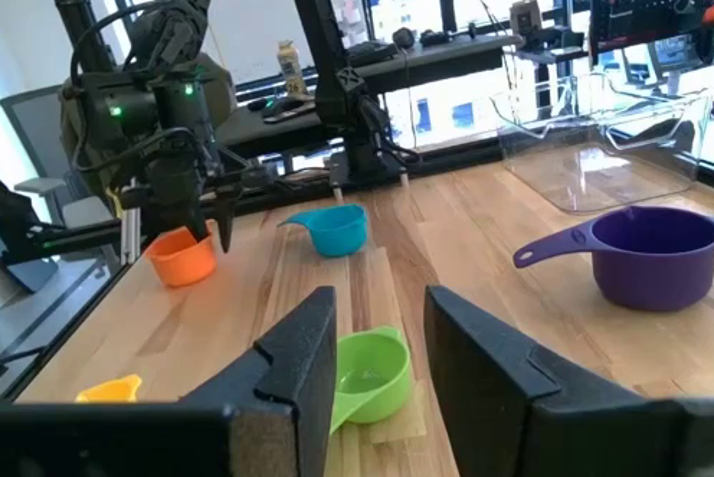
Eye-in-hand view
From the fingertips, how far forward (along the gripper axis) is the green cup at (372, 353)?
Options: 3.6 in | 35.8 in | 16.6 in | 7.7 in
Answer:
7.7 in
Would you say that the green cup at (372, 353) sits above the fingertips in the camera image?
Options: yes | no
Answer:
no
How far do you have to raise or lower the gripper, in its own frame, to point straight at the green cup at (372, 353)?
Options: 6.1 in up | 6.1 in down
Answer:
6.1 in down
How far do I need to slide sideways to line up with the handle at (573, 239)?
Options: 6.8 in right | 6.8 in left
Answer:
6.8 in right
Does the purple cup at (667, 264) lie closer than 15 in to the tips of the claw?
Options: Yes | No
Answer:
Yes
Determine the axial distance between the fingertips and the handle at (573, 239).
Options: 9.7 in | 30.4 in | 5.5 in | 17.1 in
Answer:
9.7 in
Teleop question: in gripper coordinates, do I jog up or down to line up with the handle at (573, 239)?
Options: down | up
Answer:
down
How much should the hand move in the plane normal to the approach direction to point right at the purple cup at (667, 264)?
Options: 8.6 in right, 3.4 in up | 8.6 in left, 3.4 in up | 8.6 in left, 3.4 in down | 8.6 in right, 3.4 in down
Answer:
8.6 in right, 3.4 in down
